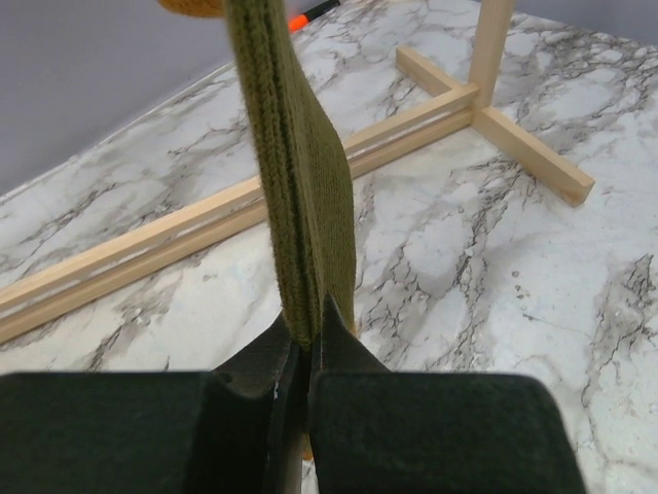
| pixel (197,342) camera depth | 0.295 metres |
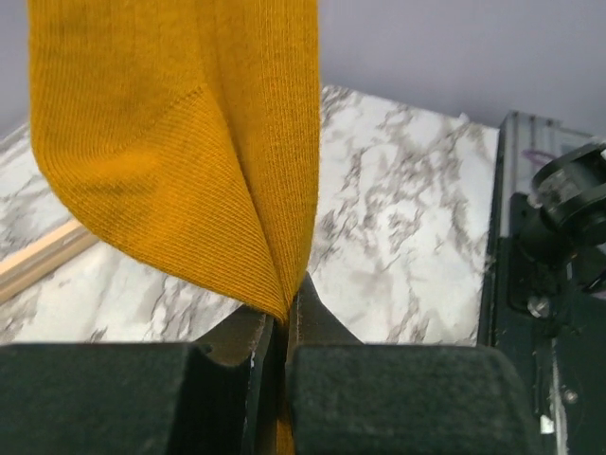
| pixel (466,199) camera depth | 0.540 metres |
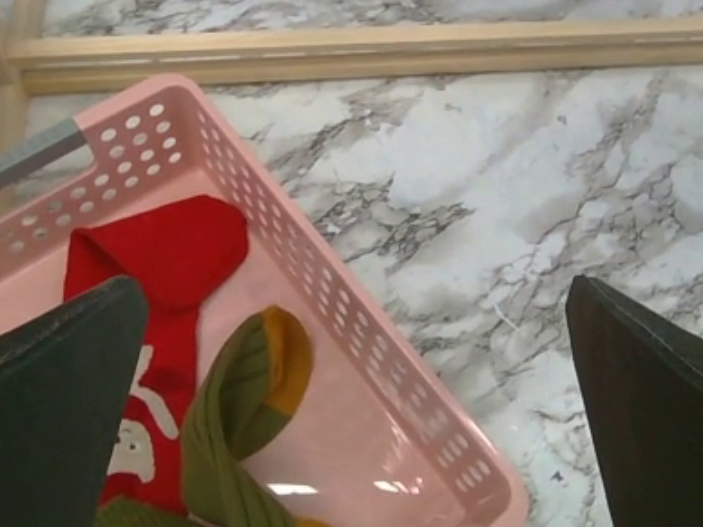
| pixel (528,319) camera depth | 0.432 metres |
